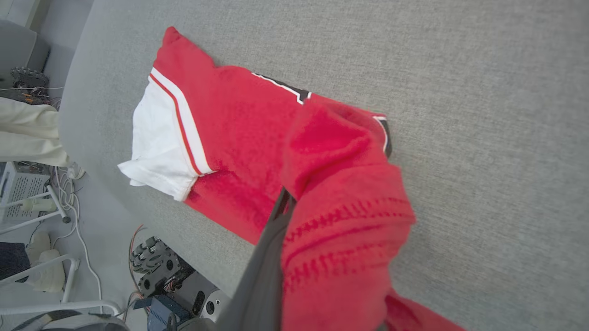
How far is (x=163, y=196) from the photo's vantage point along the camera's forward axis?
282 mm

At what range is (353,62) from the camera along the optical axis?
0.175 meters

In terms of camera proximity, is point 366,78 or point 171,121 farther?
point 171,121

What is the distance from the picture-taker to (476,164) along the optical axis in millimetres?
136

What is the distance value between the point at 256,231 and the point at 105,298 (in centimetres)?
187.7

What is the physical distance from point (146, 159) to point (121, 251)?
153.0cm

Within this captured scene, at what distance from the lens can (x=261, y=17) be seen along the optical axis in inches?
8.71

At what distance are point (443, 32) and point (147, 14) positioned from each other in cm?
38.1

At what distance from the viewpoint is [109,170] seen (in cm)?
35.8

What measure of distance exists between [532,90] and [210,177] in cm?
24.7

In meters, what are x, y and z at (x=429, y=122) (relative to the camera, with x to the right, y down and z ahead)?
(0.092, -0.029, 0.149)

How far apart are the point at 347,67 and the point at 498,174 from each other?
0.407 ft

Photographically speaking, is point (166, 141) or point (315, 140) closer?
point (315, 140)

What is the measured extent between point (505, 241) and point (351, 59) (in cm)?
15.8

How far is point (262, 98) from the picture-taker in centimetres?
19.1

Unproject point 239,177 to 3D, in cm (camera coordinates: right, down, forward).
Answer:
(-4.8, 1.0, 20.3)

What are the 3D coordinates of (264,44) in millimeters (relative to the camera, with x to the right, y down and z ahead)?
(-26, -117, 215)

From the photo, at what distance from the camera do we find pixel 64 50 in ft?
5.784

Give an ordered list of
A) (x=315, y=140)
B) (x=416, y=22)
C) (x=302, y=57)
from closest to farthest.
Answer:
(x=315, y=140), (x=416, y=22), (x=302, y=57)

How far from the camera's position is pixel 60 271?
1663 millimetres

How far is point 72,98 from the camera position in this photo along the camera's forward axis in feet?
1.426

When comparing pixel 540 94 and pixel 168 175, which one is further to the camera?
pixel 168 175

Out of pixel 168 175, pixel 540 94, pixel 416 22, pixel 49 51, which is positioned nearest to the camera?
pixel 540 94
